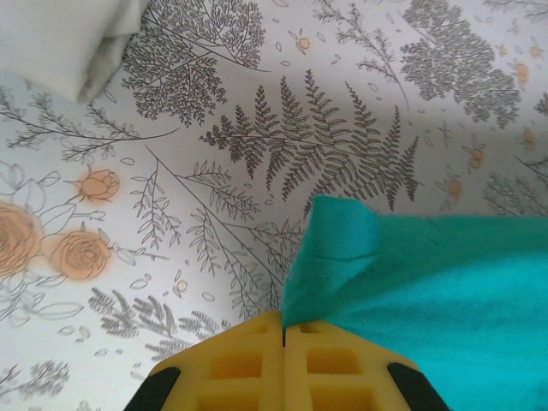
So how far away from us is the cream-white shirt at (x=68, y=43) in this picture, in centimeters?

15.7 centimetres

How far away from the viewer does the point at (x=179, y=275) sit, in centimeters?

19.5 centimetres

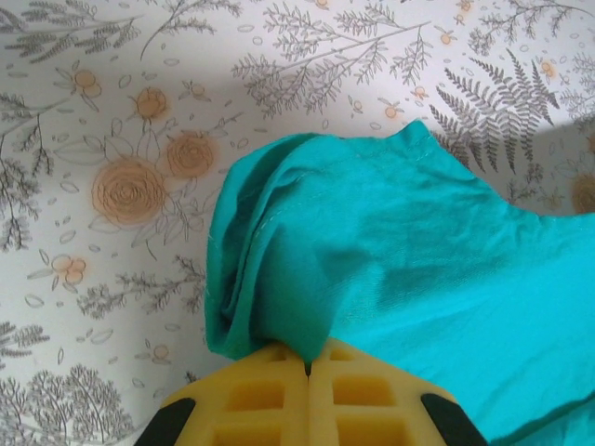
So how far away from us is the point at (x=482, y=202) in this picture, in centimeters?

25.8 centimetres

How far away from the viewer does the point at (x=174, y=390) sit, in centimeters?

20.1 centimetres

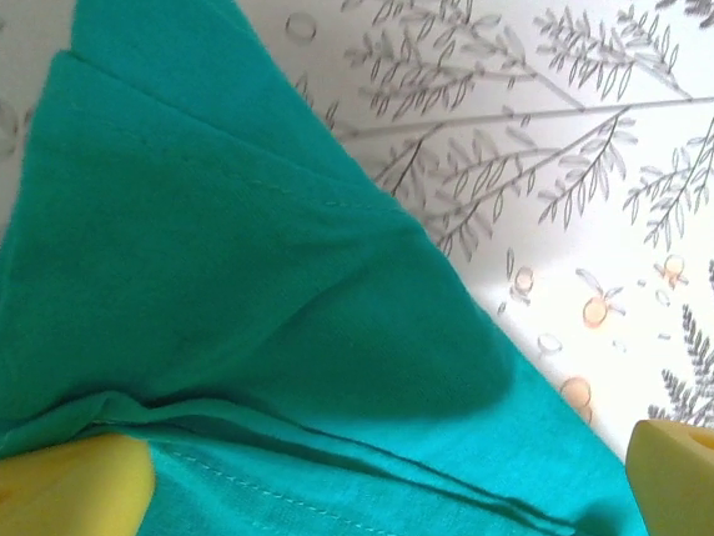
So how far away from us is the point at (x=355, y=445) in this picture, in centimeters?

10.8 centimetres

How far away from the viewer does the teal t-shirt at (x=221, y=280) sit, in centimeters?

9.6 centimetres

